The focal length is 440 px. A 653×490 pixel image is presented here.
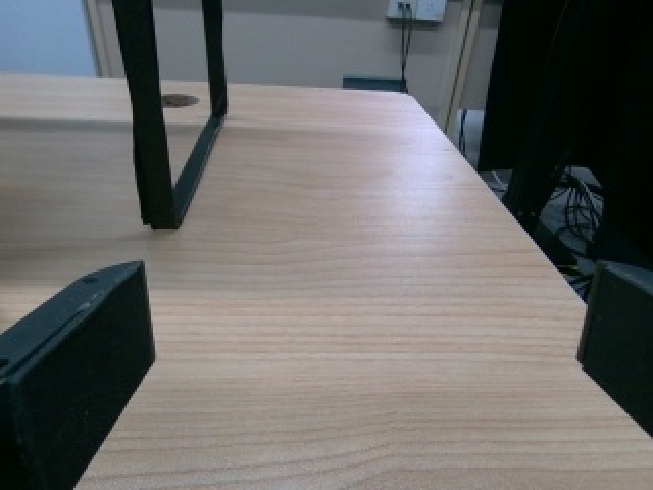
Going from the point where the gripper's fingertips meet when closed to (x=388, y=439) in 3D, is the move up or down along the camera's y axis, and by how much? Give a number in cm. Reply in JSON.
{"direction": "down", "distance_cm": 4.5}

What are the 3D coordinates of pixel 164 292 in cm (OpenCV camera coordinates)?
(-6.2, 1.8, 16.7)

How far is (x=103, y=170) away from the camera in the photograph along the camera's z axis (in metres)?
0.259

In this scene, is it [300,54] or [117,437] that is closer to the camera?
[117,437]

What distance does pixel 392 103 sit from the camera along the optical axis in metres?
0.450

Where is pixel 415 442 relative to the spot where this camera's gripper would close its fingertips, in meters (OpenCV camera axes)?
(0.016, 0.046, 0.009)

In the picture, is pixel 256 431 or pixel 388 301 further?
pixel 388 301

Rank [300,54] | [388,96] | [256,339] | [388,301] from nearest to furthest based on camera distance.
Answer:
[256,339]
[388,301]
[388,96]
[300,54]

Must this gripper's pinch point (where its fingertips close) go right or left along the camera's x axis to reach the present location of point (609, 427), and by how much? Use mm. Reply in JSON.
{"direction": "right", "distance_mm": 75}

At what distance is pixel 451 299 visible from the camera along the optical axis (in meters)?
0.178

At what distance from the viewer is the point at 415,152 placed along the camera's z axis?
325 millimetres

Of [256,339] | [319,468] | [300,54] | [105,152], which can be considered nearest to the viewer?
[319,468]

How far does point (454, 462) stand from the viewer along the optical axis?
0.383 feet

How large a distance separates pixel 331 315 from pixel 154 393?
0.065 meters

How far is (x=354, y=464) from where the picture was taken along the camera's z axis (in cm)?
11.4

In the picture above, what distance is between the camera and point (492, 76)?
1.222 meters

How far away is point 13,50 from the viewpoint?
4.417ft

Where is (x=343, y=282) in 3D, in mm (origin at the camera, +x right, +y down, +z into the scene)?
(7, 15, 181)

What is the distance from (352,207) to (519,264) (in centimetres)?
8.9

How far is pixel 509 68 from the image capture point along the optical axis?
1.203 meters

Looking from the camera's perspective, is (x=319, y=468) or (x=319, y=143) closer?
(x=319, y=468)

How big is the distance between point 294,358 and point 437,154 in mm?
228

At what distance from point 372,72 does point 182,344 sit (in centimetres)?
143.5

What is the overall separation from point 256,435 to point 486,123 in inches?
52.55

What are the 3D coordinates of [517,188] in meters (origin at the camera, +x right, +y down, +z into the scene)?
(0.570, -0.168, 1.323)

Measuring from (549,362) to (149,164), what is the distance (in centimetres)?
17.1

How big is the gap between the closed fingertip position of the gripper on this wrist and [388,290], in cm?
7.0
